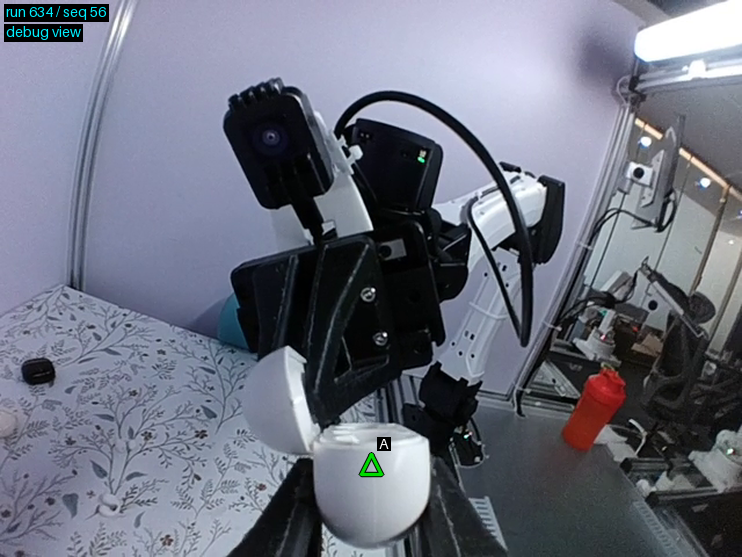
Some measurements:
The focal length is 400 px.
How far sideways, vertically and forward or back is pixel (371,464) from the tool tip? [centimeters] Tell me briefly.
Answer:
Move 0.1 centimeters to the right, 2.0 centimeters up and 1.2 centimeters back.
